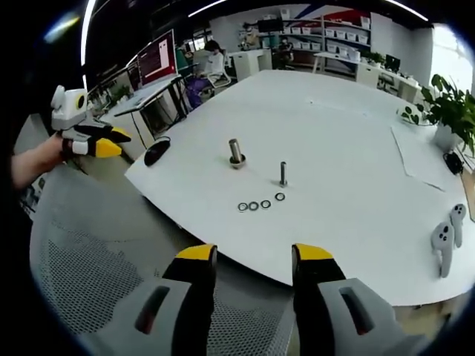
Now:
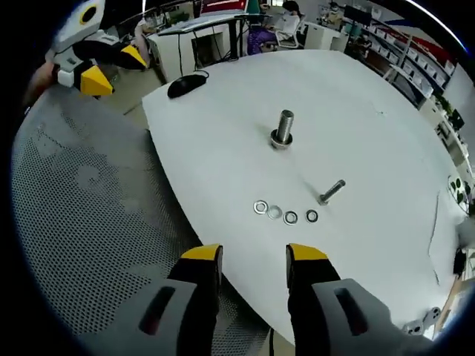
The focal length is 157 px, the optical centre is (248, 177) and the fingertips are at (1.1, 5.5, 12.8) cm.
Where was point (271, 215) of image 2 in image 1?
[252, 208]
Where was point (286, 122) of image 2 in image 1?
[234, 147]
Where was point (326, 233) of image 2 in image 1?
[296, 202]
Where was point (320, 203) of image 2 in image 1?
[282, 186]
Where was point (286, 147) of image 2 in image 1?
[243, 163]
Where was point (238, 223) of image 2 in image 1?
[232, 224]
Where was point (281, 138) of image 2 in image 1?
[237, 159]
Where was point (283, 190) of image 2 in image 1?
[252, 190]
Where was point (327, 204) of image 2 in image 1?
[287, 184]
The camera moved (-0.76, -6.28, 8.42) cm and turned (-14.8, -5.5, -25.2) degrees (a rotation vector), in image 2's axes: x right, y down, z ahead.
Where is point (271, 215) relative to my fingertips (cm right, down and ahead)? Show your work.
Match in image 1: (252, 208)
Lens distortion: small
Without the rotation = (252, 208) rotated by (14.8, 5.5, 25.2) degrees = (262, 170)
Disparity in y = 170 - 215 = -45 px
Pixels from centre = 170 - 177 = -7 px
Depth = (focal length * move down - pixels from centre * move ahead) / disparity = (157 * (-6.28) - (-7) * 8.42) / (-45) = (-985.96 - (-58.94)) / (-45) = -927.02 / (-45) = 20.6 cm
Right of the camera ~ 3.2 cm
Down from the camera ~ 5.1 cm
Offset = (right, down, depth) - fingertips = (3.2, 5.1, 20.6) - (1.1, 5.5, 12.8) = (2.1, -0.4, 7.8) cm
Would closing now pinch that exact spot? no
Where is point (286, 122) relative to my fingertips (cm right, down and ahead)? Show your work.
Match in image 1: (234, 147)
Lens distortion: too large to triangulate
Depth ~ 20.9 cm
Right of the camera ~ 5.4 cm
Down from the camera ~ -7.9 cm
Offset = (right, down, depth) - fingertips = (5.4, -7.9, 20.9) - (1.1, 5.5, 12.8) = (4.3, -13.4, 8.1) cm
Would closing now pinch that exact spot? no
